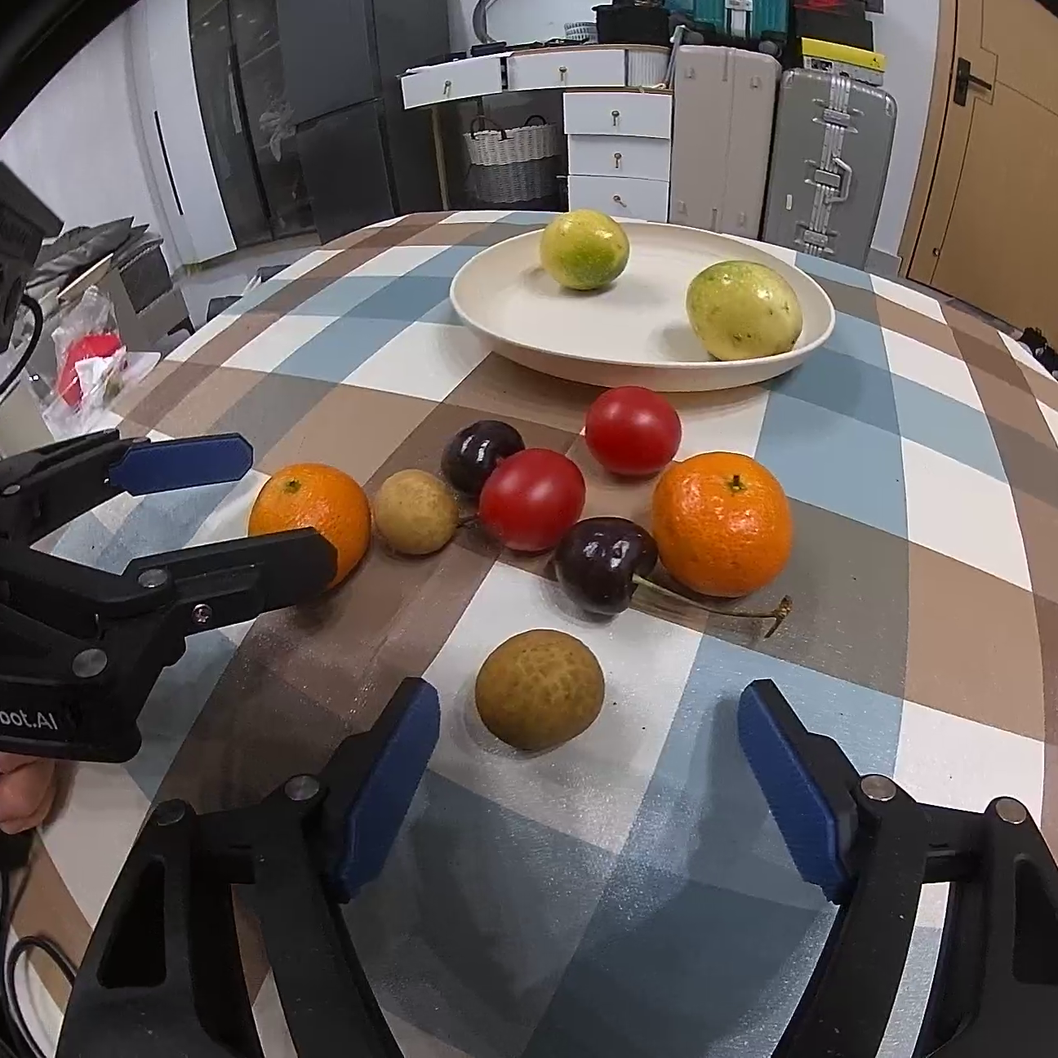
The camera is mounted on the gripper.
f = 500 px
estimated depth of the plate: 23 centimetres.
the brown fruit at (538, 691) camera range: 10 centimetres.
the brown fruit at (538, 691) grasp width: 3 centimetres.
